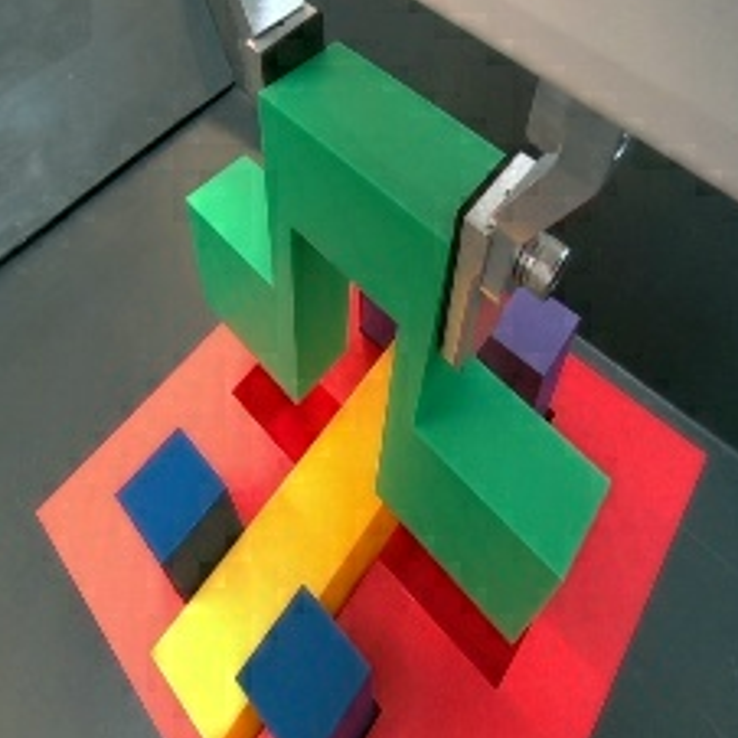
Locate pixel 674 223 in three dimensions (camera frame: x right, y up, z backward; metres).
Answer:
(0.164, 0.059, -0.277)

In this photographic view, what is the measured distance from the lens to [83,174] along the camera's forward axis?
0.414 meters

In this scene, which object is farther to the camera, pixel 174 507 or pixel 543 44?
pixel 174 507

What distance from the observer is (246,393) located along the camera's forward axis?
0.907 feet

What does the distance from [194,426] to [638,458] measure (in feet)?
0.719

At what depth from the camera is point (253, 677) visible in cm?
15.5

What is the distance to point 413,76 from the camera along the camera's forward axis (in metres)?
0.357

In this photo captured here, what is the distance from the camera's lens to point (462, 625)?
0.749ft

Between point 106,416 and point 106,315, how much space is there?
0.224 feet

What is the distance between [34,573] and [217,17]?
390 mm

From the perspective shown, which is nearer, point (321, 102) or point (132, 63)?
point (321, 102)

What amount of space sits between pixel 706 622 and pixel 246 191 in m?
0.276

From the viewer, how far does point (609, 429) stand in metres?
0.255

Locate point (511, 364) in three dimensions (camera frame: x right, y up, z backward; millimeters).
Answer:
(58, 2, -213)

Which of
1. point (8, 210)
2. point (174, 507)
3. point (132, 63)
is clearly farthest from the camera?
point (132, 63)

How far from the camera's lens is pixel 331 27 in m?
0.387

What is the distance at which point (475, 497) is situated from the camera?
0.147 metres

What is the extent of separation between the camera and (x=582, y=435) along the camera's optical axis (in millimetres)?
254

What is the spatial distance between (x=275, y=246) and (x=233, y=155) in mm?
314

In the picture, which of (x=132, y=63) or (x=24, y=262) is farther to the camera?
(x=132, y=63)

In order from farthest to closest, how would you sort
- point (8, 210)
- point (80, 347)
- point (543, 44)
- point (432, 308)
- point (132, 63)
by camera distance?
point (132, 63)
point (8, 210)
point (80, 347)
point (432, 308)
point (543, 44)

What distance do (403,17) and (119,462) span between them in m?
0.277

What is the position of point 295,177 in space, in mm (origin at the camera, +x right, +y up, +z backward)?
(-20, 39, -137)
